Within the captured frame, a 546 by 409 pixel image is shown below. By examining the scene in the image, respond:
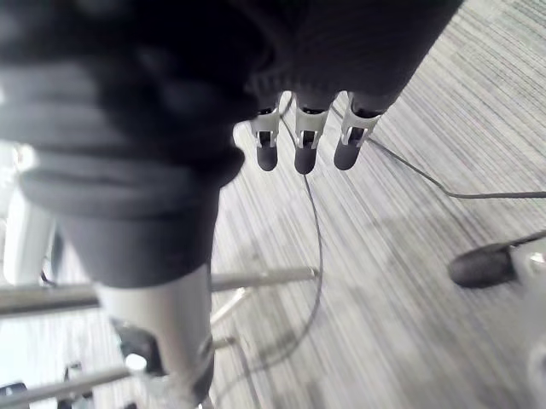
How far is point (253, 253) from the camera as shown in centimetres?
88.3

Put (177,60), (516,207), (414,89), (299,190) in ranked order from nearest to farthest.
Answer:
(177,60)
(516,207)
(414,89)
(299,190)

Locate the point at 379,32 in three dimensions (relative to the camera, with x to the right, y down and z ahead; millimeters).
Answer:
(26, -43, 60)

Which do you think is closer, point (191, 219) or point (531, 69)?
point (191, 219)

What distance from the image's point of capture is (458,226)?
518 mm

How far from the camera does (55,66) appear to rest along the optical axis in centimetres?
5.6

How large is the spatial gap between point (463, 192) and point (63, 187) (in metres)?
0.64

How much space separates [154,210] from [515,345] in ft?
2.06

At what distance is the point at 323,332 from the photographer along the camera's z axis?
67.3 cm

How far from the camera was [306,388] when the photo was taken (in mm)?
681

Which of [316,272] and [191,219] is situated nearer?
[191,219]

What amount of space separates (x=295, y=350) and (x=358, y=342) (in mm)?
195

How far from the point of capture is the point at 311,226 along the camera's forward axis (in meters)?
0.74

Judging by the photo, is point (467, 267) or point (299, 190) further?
point (299, 190)

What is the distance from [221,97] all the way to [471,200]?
613mm

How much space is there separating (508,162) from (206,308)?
61.1 centimetres

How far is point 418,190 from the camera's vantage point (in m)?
0.57

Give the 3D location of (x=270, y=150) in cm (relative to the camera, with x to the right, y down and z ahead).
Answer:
(0.2, -4.8, 19.3)

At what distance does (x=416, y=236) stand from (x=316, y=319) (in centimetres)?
33.0

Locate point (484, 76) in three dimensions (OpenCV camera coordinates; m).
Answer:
(0.442, -0.281, 0.518)

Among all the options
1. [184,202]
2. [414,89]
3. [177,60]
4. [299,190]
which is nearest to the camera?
[177,60]

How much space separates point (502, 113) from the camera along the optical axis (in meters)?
0.49

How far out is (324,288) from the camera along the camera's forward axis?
691 mm
